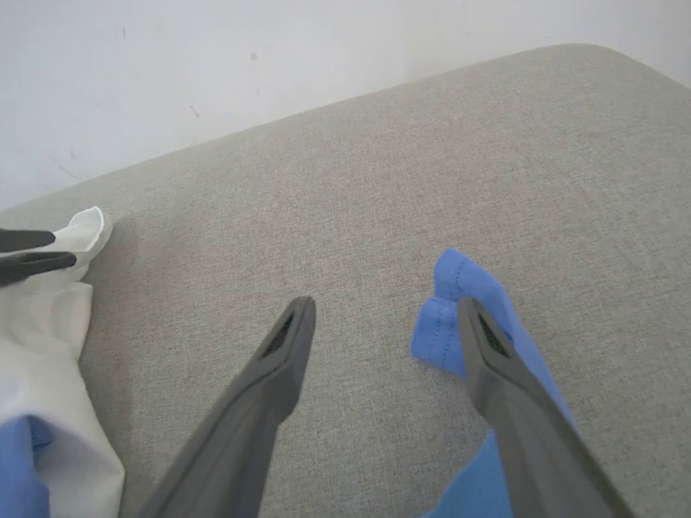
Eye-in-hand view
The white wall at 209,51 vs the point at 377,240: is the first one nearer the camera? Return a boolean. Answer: false
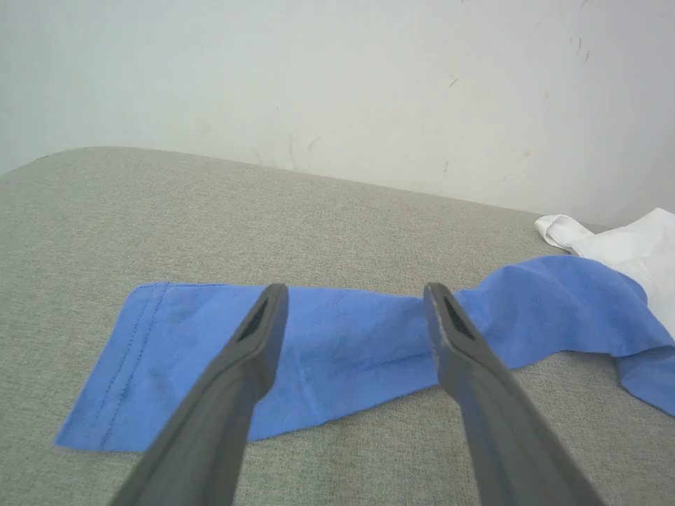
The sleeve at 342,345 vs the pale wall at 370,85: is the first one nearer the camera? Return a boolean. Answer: true
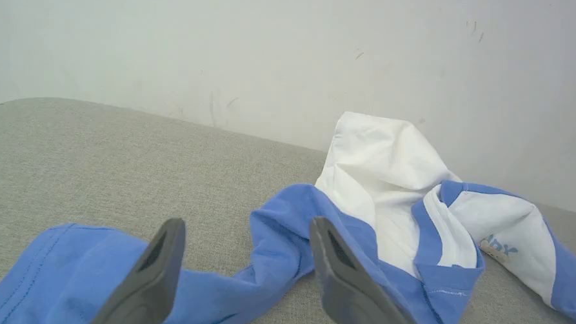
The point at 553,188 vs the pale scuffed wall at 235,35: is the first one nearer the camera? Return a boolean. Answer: false
